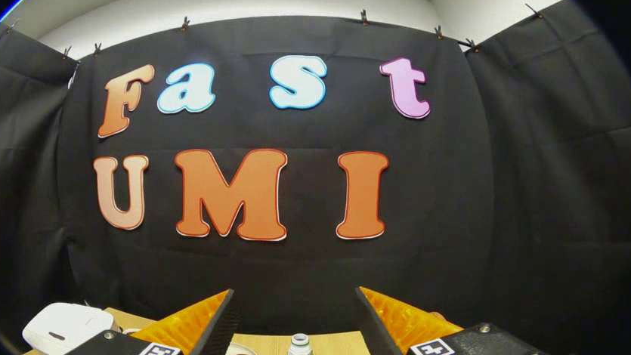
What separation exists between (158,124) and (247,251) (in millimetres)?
599

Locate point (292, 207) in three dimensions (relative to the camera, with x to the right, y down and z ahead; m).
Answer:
(-0.069, 0.104, 0.734)

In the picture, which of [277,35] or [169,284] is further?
[277,35]

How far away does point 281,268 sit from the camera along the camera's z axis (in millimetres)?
719

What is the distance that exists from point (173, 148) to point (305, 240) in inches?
22.09

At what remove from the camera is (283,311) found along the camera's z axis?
0.71 m

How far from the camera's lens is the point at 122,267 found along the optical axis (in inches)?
26.53

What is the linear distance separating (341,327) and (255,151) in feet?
2.51

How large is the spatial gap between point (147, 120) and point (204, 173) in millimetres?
347

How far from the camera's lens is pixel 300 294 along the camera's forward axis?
0.72 meters

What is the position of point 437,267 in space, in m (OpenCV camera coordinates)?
(0.458, 0.366, 0.759)

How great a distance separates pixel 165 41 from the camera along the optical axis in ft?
2.47

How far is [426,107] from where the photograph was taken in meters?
0.80

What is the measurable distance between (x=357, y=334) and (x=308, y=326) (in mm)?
186

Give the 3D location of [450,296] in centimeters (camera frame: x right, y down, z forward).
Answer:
(55.5, 52.7, 75.3)

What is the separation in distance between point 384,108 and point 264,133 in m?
0.42

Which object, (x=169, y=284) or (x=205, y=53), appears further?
(x=205, y=53)

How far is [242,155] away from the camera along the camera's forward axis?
28.69 inches

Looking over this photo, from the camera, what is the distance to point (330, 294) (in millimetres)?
727

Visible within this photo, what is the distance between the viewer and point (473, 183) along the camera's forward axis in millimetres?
788
